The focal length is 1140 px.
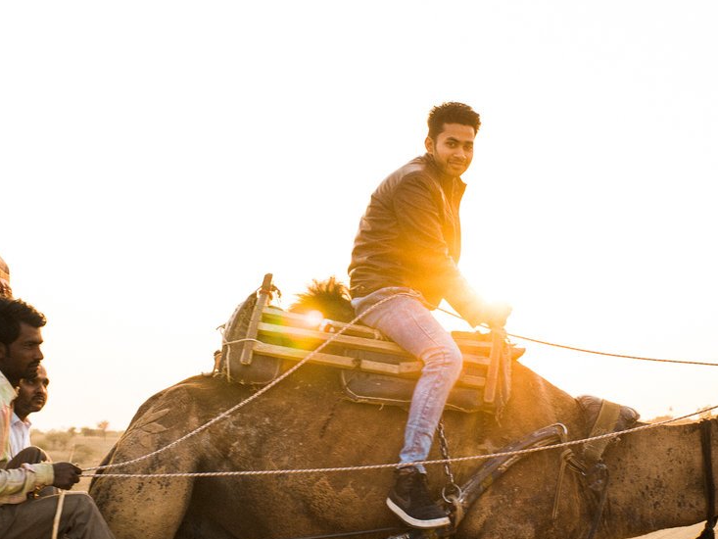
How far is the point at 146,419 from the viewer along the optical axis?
5.99m

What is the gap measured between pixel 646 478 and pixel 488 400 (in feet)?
3.52

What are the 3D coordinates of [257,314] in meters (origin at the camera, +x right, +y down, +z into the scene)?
(-0.54, 0.24, 6.09)

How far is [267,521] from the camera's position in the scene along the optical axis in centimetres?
596

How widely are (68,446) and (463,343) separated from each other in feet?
113

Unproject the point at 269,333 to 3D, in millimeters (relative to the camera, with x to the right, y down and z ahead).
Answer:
(-476, 346, 6158)

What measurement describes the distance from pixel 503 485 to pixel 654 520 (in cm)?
101

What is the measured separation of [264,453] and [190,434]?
40 centimetres

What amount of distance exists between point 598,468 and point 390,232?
1.72 metres

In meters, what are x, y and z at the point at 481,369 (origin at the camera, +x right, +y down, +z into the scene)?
(0.66, 0.54, 6.11)

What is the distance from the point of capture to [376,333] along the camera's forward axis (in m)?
6.26

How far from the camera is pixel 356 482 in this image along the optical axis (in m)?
5.91

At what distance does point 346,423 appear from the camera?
6049 mm

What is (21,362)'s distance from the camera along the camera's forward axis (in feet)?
17.4

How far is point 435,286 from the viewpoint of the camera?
6291 millimetres

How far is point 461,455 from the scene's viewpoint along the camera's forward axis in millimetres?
6020

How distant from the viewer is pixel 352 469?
5.94 m

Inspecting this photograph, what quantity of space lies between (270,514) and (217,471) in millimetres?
352
